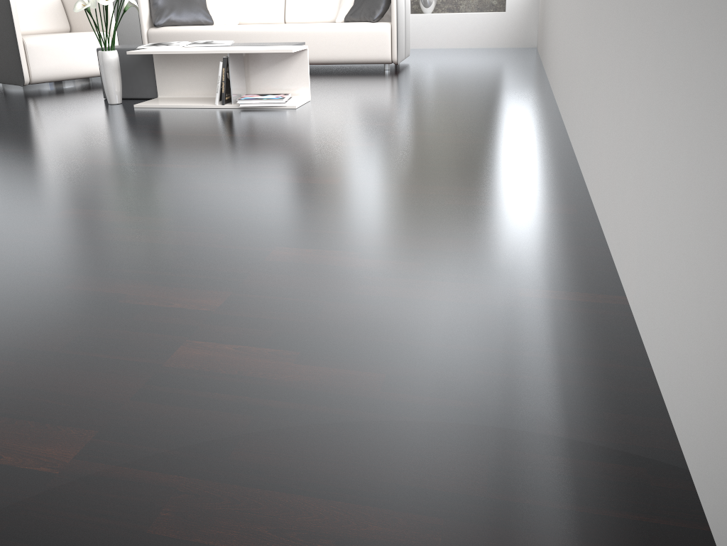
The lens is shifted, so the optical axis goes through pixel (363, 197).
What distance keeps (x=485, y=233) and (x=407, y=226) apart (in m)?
0.20

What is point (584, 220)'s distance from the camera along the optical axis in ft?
5.25

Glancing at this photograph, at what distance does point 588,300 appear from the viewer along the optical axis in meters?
1.18

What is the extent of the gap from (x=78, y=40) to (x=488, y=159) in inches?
140

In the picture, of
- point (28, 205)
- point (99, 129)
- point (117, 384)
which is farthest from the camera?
point (99, 129)

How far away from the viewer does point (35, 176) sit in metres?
2.17

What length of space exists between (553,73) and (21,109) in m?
3.15

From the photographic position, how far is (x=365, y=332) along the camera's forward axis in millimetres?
1089

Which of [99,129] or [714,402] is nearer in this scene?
[714,402]

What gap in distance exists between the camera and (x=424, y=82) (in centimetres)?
432

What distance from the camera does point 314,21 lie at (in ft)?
18.5

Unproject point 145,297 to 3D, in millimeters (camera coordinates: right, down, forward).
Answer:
(-434, 198, 1244)

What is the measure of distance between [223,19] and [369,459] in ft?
17.7

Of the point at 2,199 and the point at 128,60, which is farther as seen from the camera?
the point at 128,60

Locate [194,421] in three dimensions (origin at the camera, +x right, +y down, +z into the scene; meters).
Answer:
(-0.24, 0.31, 0.87)

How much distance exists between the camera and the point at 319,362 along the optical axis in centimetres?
100

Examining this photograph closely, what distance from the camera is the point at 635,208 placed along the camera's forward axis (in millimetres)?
1144

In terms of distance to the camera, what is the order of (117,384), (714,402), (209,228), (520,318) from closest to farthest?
(714,402) < (117,384) < (520,318) < (209,228)

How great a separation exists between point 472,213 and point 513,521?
1.04 m

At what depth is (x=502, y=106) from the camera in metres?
3.28

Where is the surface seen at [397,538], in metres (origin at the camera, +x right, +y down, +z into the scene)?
(0.04, 0.37, 0.67)

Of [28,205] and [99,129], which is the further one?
[99,129]

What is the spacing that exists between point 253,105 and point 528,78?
2.04 meters
